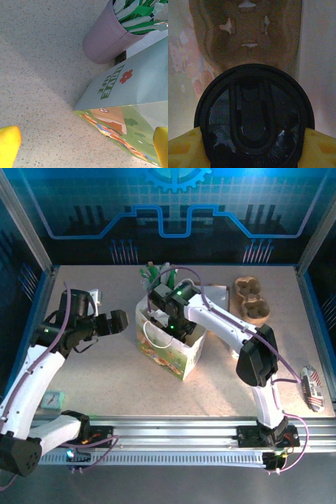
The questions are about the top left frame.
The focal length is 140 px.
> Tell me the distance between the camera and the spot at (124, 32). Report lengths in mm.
252 mm
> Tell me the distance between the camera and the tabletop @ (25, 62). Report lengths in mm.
322 mm
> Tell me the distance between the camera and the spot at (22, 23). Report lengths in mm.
340 mm
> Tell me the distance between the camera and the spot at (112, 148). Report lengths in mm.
352 mm
